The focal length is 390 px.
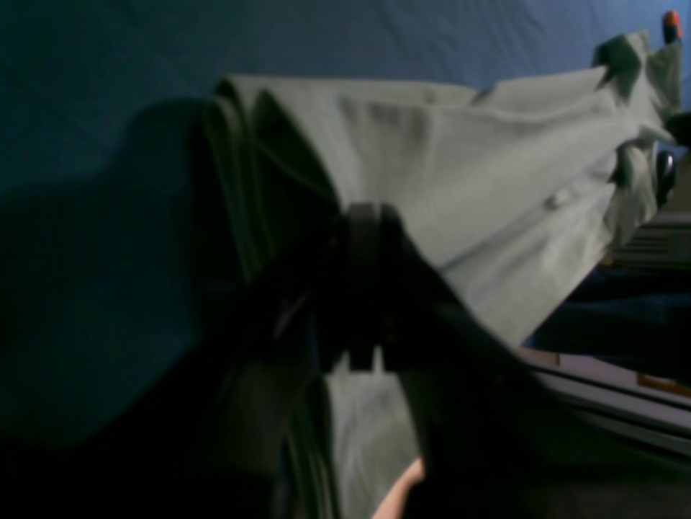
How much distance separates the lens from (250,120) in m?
0.123

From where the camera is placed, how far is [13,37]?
0.089 meters

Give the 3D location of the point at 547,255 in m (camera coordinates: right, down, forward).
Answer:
(0.162, -0.003, 0.307)

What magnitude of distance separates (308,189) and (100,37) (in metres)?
0.067

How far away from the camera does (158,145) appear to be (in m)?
0.112

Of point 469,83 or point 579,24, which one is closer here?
point 469,83

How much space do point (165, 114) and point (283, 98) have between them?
36 mm

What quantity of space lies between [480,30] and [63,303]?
23.6cm

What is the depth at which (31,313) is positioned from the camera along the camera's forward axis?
0.313 ft

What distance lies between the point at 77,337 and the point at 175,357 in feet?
0.086

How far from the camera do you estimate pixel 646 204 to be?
1.689 ft

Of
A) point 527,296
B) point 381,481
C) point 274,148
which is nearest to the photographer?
point 274,148

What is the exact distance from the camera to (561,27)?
0.299 m

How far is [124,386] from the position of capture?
0.362ft

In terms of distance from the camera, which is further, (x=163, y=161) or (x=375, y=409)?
(x=375, y=409)

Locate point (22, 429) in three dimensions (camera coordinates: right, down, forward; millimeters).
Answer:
(-78, 41, 96)

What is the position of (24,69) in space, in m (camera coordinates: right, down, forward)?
(-0.073, -0.043, 0.091)

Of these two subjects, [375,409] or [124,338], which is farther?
[375,409]

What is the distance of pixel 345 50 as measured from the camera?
15.4 cm

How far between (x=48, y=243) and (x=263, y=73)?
0.264 feet

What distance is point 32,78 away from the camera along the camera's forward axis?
0.092 meters

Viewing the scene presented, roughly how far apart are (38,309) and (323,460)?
11.3cm

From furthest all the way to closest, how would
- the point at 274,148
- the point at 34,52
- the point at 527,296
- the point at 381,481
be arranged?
the point at 527,296 → the point at 381,481 → the point at 274,148 → the point at 34,52
